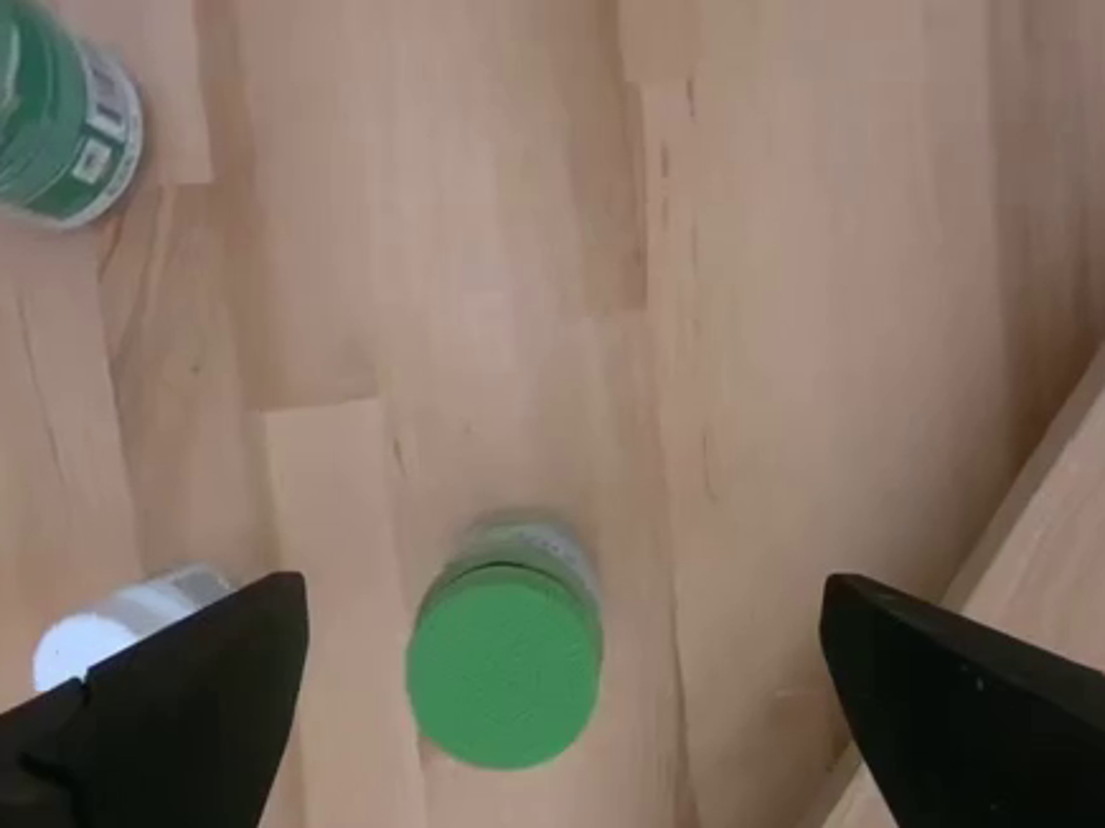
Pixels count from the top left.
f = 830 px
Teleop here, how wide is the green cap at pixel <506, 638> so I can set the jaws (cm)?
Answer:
4.2
